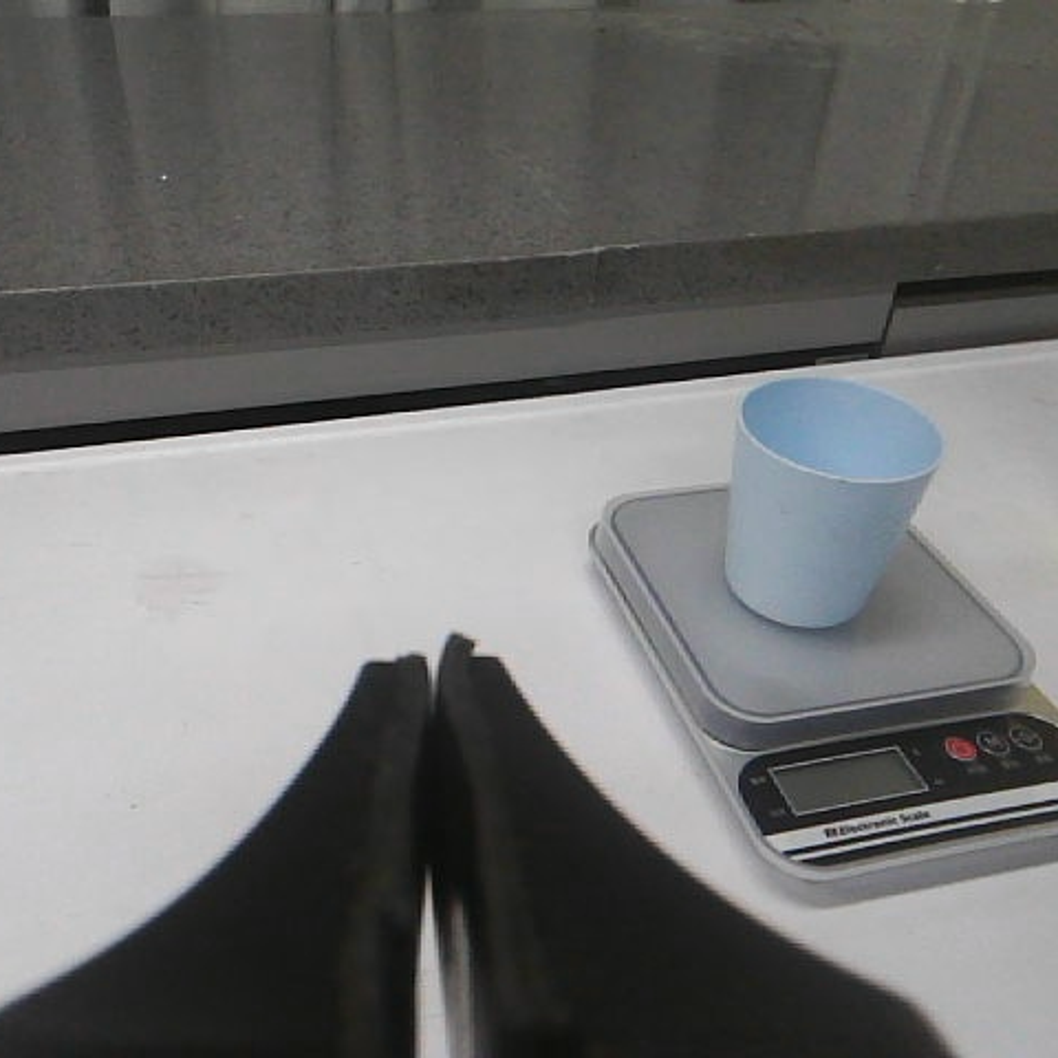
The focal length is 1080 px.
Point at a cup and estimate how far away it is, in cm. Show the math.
Pixel: (836, 457)
Edges: (793, 623), (853, 382)
Size in pixels = sqrt((853 - 793)**2 + (623 - 382)**2) = 248 px
Physical size ~ 10.1 cm
Distance from the camera = focal length * physical size / size in pixels = 1080 * 10.1 / 248 = 44.0 cm
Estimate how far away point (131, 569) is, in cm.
52.1
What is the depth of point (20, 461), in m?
0.59
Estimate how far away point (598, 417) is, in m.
0.65
